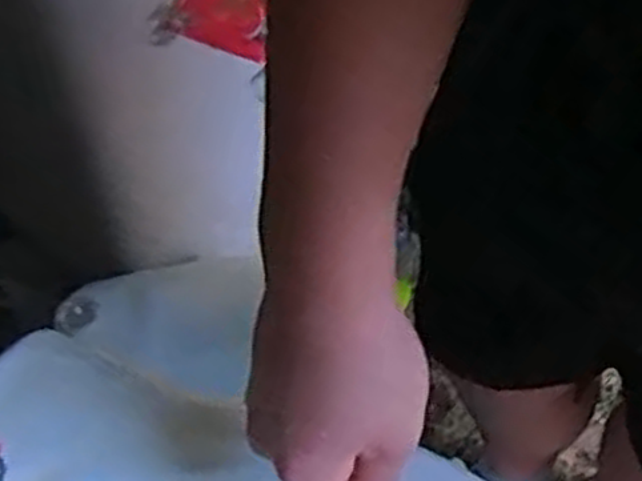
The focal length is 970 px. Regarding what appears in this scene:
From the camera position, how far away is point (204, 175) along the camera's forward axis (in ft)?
3.727

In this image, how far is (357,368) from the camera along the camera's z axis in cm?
42.3

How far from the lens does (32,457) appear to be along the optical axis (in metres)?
0.562

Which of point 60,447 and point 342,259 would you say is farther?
point 60,447

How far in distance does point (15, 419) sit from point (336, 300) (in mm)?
251

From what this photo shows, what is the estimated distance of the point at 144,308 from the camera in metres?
1.004

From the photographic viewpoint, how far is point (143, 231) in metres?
1.151

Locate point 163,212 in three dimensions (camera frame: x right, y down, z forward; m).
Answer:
(-0.177, -0.030, 1.141)

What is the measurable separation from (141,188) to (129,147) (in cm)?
5.4

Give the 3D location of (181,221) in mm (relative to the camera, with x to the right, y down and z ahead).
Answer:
(-158, -20, 1152)

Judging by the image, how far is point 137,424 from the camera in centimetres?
57.3

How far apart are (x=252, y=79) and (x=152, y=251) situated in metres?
0.234

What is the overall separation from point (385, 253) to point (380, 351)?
0.044 m

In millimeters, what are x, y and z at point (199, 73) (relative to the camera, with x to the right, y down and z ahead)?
(-127, -176, 1075)

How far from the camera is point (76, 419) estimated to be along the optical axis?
57.7cm

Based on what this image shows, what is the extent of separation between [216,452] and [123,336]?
1.443 feet

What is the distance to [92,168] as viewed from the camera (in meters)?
1.106

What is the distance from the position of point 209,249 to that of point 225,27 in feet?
1.005

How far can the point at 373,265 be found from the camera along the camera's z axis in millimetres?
417
